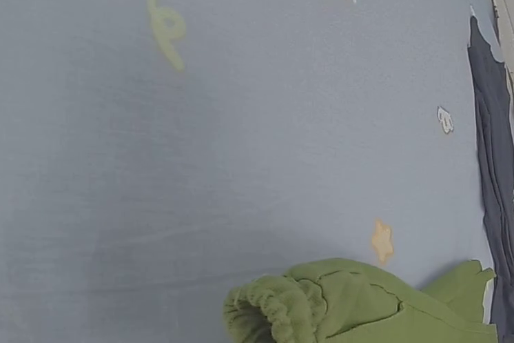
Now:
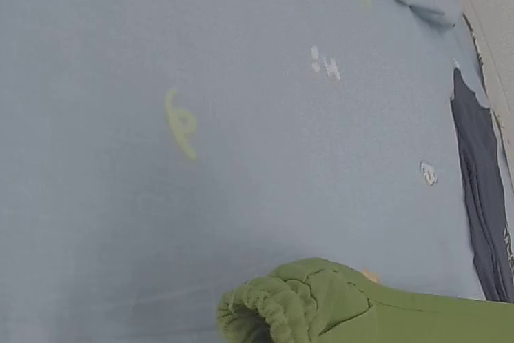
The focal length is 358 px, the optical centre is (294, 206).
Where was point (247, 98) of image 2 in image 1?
[249, 6]
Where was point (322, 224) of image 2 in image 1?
[333, 163]
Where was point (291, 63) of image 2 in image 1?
out of view
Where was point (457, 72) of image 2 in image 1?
[473, 20]
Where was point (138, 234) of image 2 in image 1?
[102, 158]
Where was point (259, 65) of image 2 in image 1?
out of view
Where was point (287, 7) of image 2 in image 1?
out of view
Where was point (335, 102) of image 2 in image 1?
[350, 27]
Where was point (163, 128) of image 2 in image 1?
[142, 29]
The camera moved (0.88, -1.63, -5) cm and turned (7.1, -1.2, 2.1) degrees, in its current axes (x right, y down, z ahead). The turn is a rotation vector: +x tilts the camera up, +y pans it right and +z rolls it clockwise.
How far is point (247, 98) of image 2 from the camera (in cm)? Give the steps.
Same point in image 1: (249, 6)
Lens distortion: too large to triangulate
Depth by eye ≈ 28.6 cm
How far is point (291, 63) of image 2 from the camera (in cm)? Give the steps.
Same point in image 1: out of view, so can't triangulate
Depth by eye ≈ 33.8 cm
